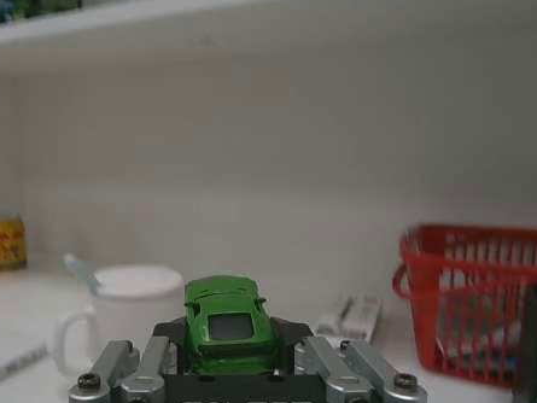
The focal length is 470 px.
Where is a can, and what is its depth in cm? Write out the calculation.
Pixel: (4, 231)
Endpoints: (3, 215), (6, 269)
Size in pixels = √((6 - 3)² + (269 - 215)²) = 54 px
True size ≈ 8.9 cm
Depth = focal length × true size / size in pixels = 470 × 8.9 / 54 = 77.5 cm
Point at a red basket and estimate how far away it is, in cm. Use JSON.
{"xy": [468, 273], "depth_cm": 39.4}
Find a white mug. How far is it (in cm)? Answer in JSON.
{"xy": [135, 297], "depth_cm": 37.9}
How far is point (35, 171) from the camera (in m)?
0.901
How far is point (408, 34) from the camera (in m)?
0.512
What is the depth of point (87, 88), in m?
0.802
